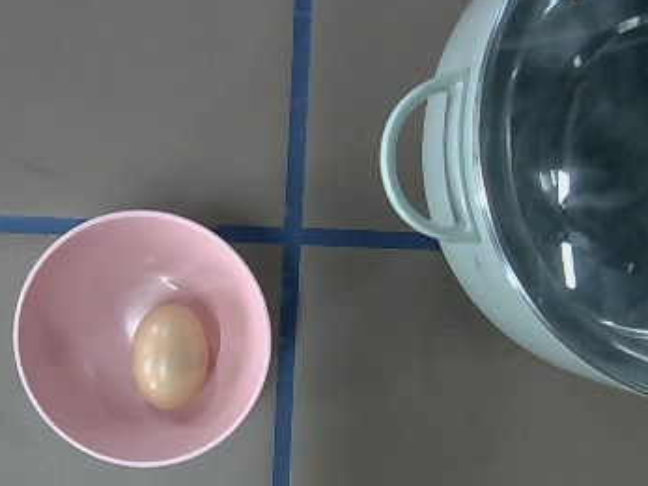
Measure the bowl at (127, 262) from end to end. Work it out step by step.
Real span ≈ 13.4 cm
Edges: (14, 339), (271, 339)
Span in pixels = 271 - 14 = 257 px
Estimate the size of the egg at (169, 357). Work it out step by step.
Real span ≈ 5.9 cm
Edges: (169, 303), (169, 410)
Span in pixels = 410 - 303 = 107 px
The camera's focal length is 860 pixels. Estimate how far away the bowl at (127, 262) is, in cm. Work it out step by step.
Distance from the camera = focal length · real span / span in pixels = 860 · 13.4 / 257 = 44.8 cm
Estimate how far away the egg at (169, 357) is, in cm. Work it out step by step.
Distance from the camera = focal length · real span / span in pixels = 860 · 5.9 / 107 = 47.4 cm
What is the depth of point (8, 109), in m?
0.484
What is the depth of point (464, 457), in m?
0.507
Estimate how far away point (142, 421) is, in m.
0.481
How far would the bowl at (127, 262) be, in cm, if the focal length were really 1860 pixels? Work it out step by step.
Distance from the camera = focal length · real span / span in pixels = 1860 · 13.4 / 257 = 97.0 cm
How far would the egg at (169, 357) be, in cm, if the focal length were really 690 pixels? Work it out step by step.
Distance from the camera = focal length · real span / span in pixels = 690 · 5.9 / 107 = 38.0 cm
